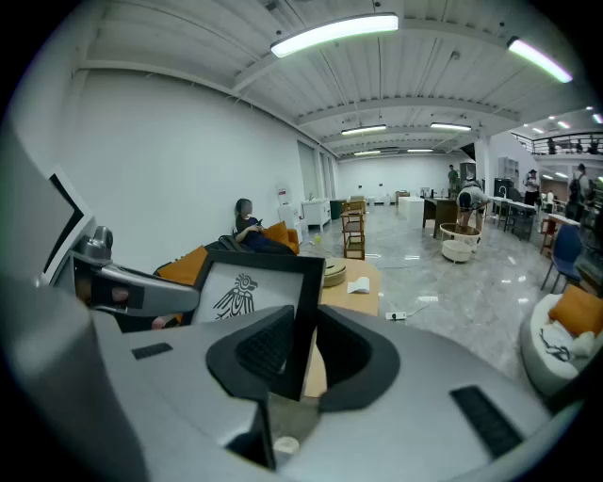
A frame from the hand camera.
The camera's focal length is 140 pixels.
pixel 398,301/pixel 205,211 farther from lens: Pixel 205,211.
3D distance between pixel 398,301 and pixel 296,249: 1.43 m.
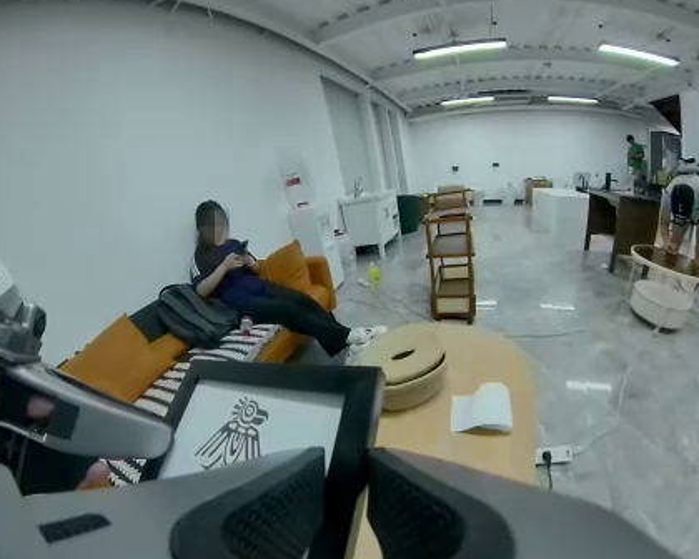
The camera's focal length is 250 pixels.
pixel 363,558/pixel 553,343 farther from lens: Pixel 553,343.
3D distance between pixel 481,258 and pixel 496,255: 0.22 m.
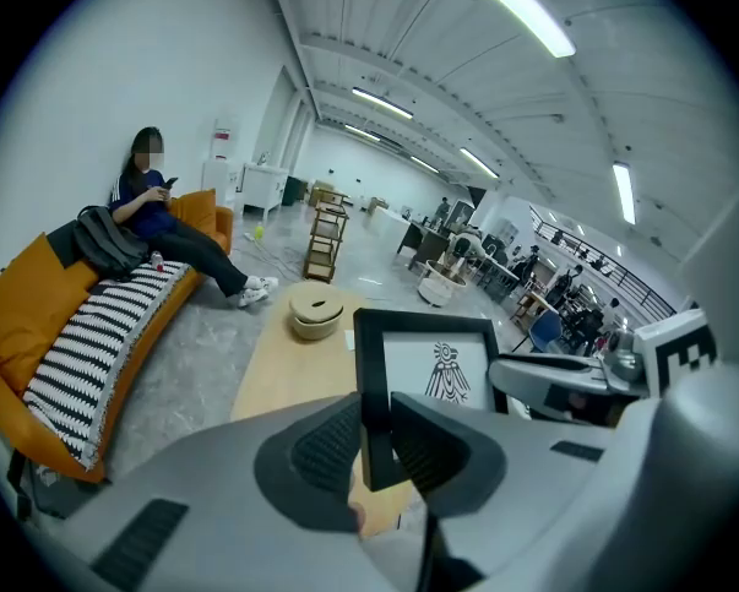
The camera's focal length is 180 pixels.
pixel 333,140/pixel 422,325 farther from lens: Pixel 333,140.
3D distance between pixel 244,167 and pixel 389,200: 4.40 m.
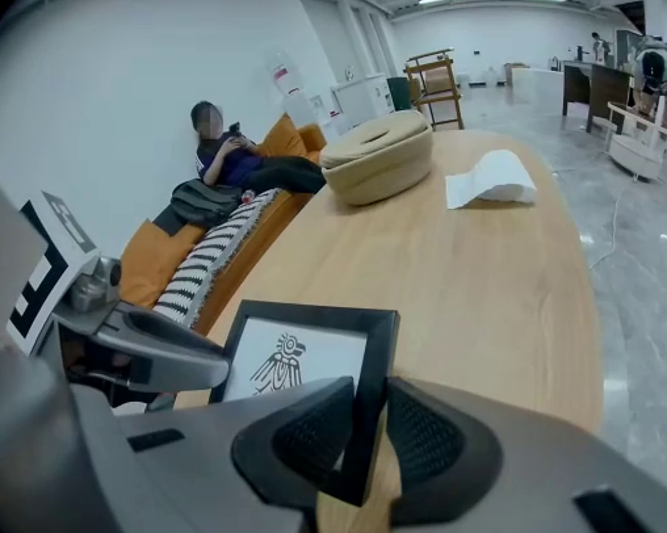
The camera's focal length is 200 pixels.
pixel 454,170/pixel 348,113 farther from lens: Pixel 348,113.
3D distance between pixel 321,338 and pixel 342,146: 0.36 m.
